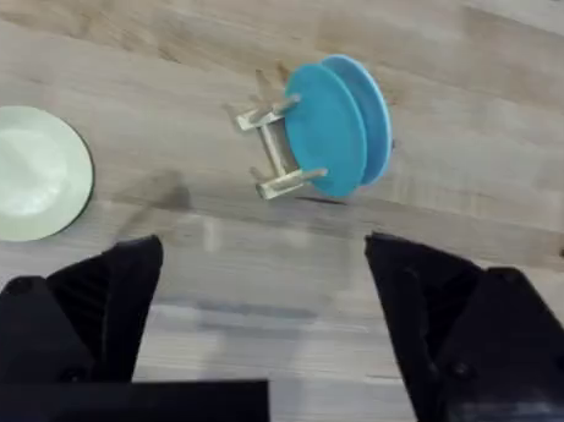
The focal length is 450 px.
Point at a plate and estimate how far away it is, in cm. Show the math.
Location: (17, 164)
Endpoints: (17, 107), (17, 240)
Apparent size = 240 − 107 = 133 px
Actual size ≈ 11.3 cm
Depth = focal length × actual size ÷ apparent size = 450 × 11.3 ÷ 133 = 38.2 cm
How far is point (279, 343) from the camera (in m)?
0.44
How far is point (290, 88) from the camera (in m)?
0.39
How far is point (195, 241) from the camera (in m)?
0.42
